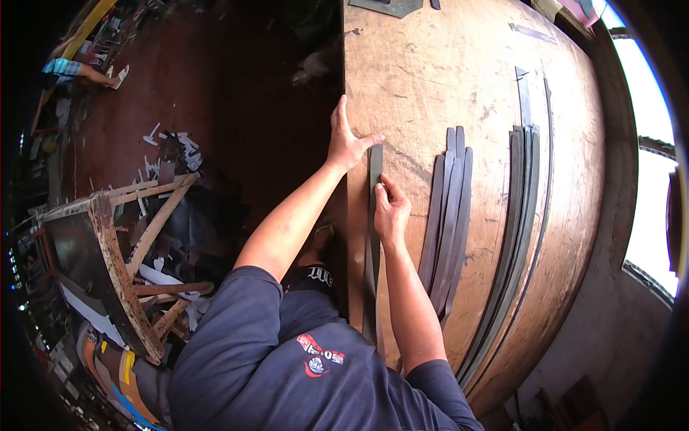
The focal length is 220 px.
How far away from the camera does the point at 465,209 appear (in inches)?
18.95

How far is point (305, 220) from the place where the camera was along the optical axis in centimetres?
36.7

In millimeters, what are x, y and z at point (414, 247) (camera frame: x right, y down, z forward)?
(159, 63, 510)

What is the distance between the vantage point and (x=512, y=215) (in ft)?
1.648

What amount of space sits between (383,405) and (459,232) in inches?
16.82

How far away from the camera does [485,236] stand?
51.9cm

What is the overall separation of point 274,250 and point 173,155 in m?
1.524

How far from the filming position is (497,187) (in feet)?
1.581

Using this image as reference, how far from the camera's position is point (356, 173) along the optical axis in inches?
17.90

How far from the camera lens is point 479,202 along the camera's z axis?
0.488 metres

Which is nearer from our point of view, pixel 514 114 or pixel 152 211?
pixel 514 114

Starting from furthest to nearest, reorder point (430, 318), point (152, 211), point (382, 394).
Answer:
point (152, 211)
point (430, 318)
point (382, 394)

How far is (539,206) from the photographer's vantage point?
0.522m

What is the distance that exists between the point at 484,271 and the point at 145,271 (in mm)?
1988

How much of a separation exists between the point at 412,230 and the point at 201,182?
4.472ft

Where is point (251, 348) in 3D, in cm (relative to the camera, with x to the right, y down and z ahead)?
(-9.8, 13.0, 18.3)

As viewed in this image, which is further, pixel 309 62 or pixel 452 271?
pixel 309 62

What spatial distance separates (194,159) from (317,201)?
51.86 inches

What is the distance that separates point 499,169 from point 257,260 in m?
0.585

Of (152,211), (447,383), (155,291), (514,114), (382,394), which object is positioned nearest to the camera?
(382,394)

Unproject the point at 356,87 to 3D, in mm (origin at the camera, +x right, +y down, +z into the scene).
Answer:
(19, -279, 401)

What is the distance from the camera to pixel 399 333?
373 mm

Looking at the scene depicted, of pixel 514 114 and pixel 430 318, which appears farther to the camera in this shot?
pixel 514 114
